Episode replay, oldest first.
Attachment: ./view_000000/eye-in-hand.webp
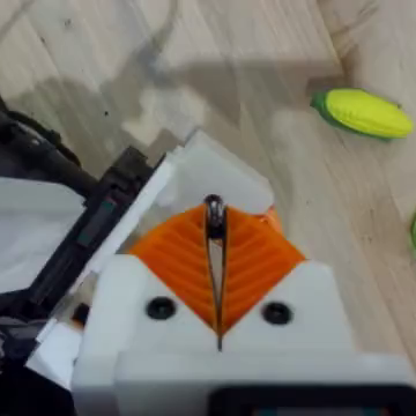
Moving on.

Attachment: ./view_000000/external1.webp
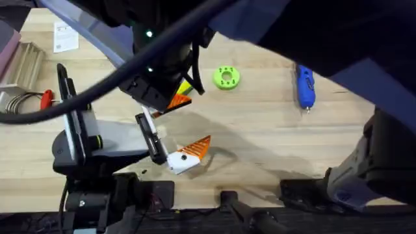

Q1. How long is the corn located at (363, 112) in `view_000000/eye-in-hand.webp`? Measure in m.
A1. Roughly 0.092 m

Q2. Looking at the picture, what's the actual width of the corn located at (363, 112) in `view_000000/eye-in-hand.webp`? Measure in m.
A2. Roughly 0.034 m

